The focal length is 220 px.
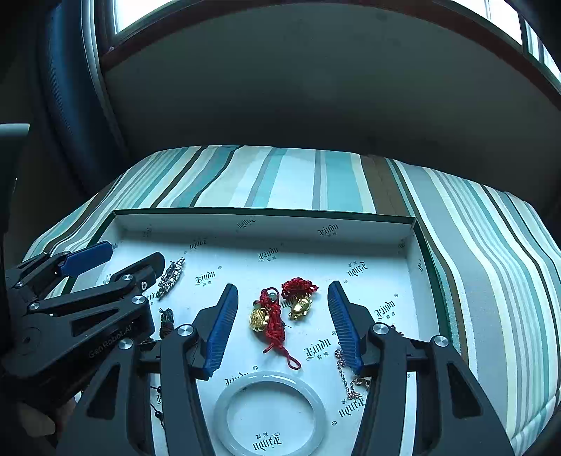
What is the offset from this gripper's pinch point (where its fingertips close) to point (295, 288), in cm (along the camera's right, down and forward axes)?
(0.8, 0.2, 2.6)

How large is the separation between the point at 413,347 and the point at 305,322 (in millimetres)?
89

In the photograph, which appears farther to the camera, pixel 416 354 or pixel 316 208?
pixel 316 208

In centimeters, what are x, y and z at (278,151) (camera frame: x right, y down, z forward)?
(-0.8, -14.0, 33.9)

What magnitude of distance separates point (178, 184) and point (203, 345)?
316 mm

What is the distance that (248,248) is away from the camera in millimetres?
196

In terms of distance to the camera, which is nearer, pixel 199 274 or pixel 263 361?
pixel 263 361

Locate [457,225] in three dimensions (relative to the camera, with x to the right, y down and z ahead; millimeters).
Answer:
(235, -15, 219)

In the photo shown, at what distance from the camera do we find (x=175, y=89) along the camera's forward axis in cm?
49.3

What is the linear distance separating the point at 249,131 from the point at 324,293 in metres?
0.566

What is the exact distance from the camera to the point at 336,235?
183mm

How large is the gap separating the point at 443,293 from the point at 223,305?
5.50 inches

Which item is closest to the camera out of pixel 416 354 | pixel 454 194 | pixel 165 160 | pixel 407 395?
pixel 416 354

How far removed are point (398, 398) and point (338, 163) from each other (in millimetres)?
318

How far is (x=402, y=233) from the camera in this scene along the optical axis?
169mm

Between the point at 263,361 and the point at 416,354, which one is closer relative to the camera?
the point at 416,354

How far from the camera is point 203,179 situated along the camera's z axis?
0.313m

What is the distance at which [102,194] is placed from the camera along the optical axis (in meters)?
0.365

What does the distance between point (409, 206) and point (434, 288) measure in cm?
15.7

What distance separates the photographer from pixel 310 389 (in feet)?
0.353

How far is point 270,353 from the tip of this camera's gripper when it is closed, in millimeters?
46

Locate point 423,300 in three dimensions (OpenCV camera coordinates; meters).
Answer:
(0.107, 0.049, 0.133)

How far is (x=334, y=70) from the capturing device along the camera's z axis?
40.4 centimetres

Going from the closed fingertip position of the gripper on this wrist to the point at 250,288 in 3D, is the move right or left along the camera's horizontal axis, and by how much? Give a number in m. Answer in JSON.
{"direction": "left", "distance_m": 0.028}

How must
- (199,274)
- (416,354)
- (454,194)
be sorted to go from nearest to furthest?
(416,354) < (199,274) < (454,194)

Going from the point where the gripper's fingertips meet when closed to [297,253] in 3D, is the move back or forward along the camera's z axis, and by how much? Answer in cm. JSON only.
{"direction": "forward", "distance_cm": 6.0}

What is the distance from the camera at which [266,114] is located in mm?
535
